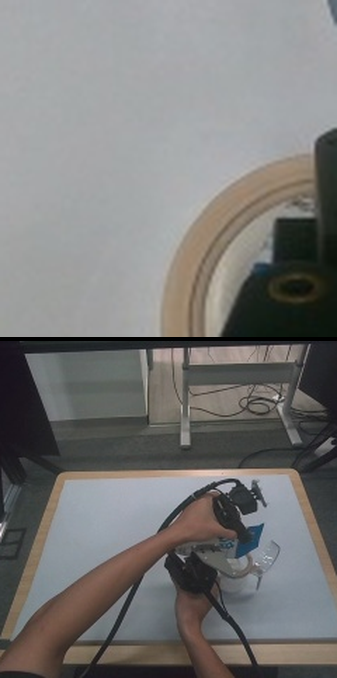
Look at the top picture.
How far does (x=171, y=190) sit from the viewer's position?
260 millimetres

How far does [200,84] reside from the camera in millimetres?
265

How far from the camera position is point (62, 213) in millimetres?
262

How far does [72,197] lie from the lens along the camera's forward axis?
263 millimetres

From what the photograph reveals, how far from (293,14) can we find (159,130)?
68 mm

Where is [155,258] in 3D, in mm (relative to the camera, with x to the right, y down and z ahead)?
(-4, 32, 256)

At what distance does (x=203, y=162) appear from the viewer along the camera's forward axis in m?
0.260

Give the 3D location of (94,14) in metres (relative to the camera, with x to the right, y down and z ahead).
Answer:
(-0.025, -0.057, 0.274)

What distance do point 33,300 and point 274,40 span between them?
128 millimetres

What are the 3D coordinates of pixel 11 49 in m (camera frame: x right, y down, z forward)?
(-0.055, -0.043, 0.274)

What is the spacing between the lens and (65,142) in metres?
0.266

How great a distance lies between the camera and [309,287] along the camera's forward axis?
3.08 inches

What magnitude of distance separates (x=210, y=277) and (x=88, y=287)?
10.3 cm

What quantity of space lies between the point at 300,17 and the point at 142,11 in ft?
0.194

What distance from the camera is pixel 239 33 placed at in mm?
267

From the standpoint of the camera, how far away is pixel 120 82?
0.268 meters
